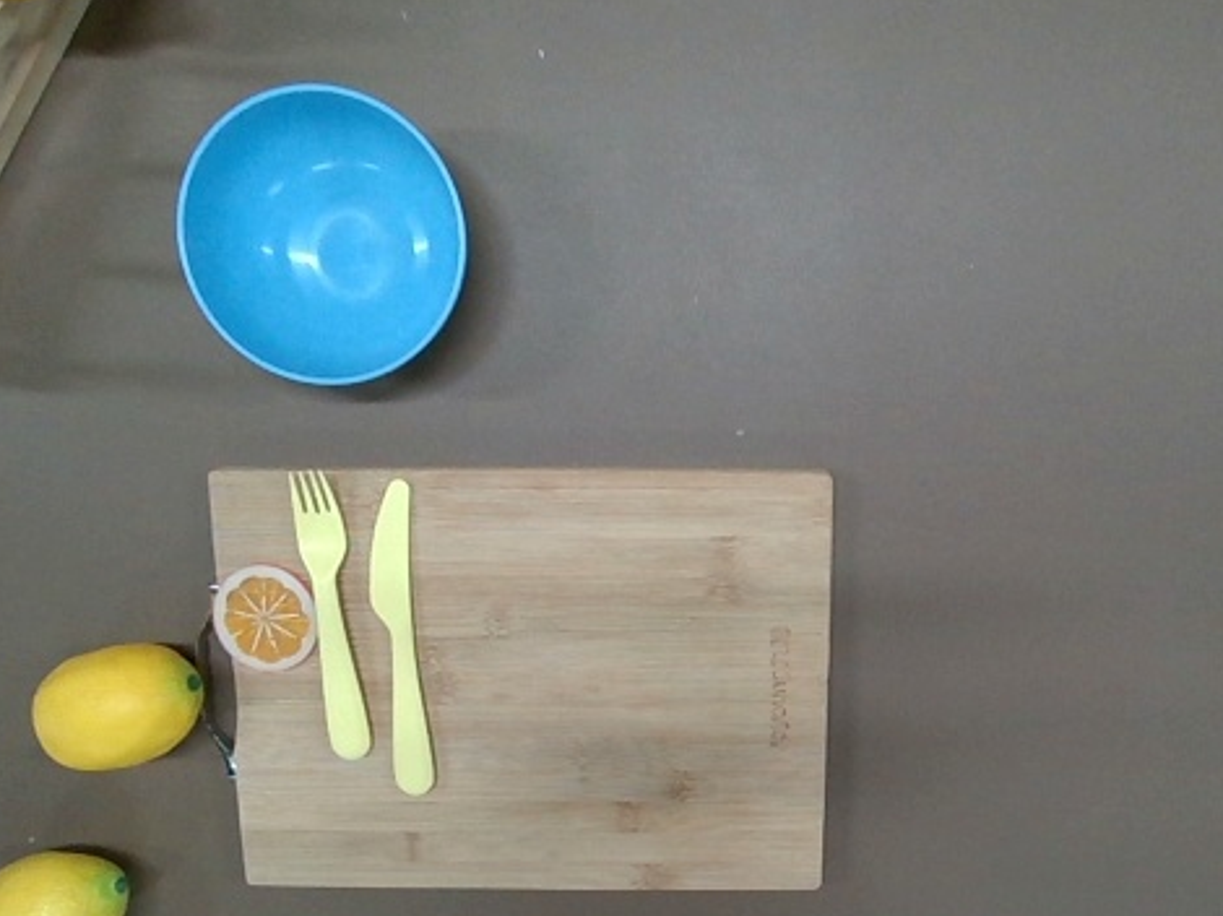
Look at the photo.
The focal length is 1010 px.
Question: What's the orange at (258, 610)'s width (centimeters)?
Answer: 5.4

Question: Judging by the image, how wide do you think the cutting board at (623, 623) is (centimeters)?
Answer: 32.3

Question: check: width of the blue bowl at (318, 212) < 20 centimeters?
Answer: yes

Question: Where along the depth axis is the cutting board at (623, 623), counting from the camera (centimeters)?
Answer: 54.3

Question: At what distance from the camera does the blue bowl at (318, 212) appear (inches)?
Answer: 19.8

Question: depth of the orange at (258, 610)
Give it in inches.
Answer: 21.2

